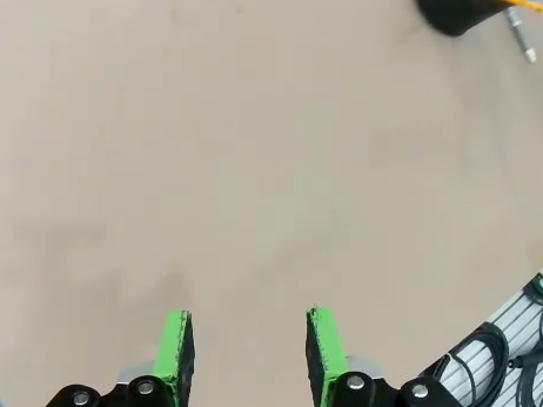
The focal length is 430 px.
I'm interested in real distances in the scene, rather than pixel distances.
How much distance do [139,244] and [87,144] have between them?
0.314ft

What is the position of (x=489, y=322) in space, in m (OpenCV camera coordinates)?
(0.351, 0.185, 0.601)

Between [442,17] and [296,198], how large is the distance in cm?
24.6

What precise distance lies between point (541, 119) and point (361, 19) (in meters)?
0.267

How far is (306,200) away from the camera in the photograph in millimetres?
378

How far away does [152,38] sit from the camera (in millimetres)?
345

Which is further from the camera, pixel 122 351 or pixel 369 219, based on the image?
pixel 369 219

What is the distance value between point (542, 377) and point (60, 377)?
0.802m

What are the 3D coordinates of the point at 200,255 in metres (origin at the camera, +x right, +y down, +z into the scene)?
(-0.060, 0.044, 0.355)

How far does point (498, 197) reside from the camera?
434mm

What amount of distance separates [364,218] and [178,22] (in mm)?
246

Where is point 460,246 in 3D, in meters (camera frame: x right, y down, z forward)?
(0.200, 0.044, 0.420)

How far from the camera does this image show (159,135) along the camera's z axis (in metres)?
0.347

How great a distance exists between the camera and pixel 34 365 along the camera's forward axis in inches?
12.58

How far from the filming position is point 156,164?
0.347 m

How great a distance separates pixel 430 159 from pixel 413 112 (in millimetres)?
50

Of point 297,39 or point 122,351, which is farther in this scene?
point 297,39

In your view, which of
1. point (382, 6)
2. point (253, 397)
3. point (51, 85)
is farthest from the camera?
point (382, 6)

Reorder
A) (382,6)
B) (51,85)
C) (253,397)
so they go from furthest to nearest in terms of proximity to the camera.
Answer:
(382,6) > (253,397) > (51,85)

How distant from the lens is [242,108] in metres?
0.364

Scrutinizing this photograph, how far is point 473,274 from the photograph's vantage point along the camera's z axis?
0.425 meters

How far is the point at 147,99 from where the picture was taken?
0.344 meters

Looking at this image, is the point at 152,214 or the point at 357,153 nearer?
the point at 152,214
